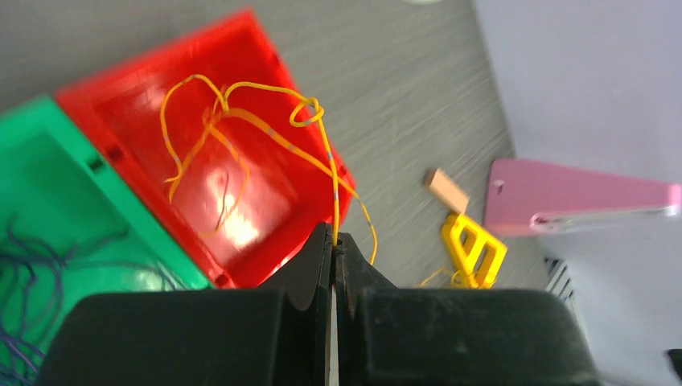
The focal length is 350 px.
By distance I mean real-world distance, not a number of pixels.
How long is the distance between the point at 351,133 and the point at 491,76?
28.8 centimetres

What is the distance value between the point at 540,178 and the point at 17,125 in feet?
1.672

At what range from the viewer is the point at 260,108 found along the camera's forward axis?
259 mm

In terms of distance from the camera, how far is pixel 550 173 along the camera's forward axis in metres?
0.451

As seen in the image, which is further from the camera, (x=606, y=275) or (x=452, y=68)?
(x=606, y=275)

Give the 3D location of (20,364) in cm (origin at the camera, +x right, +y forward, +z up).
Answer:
(-19.0, 20.4, -10.1)

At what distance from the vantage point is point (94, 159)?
169mm

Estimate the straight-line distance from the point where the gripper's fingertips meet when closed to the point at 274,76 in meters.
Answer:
0.129

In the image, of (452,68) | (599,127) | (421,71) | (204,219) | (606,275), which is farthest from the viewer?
(606,275)

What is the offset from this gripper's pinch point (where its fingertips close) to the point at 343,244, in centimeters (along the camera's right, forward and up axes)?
(0.4, -2.9, 0.1)

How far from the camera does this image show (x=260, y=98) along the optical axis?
25.2 cm

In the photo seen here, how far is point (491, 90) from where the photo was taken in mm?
515

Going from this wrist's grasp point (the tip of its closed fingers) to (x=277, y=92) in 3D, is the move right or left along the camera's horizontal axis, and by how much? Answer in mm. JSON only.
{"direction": "left", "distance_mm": 40}

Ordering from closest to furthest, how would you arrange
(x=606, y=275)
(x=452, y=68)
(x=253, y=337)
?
(x=253, y=337)
(x=452, y=68)
(x=606, y=275)

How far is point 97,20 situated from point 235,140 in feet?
0.392

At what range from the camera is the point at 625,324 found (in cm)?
62.6

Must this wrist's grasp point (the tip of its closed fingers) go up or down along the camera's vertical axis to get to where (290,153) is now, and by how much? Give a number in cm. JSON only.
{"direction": "up", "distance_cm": 5.0}

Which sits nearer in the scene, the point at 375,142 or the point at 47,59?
the point at 47,59

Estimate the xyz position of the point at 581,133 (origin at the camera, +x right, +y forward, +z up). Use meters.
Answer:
(0.363, 0.520, 0.090)

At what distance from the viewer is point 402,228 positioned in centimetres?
40.3

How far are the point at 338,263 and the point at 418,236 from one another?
13.21 inches

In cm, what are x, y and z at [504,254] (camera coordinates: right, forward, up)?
(23.8, 50.4, -8.9)

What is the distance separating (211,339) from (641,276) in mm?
743

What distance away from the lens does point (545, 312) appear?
0.033 meters

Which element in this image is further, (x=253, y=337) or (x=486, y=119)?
(x=486, y=119)

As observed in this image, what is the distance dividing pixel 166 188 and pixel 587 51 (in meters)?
0.543

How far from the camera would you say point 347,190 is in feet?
0.872
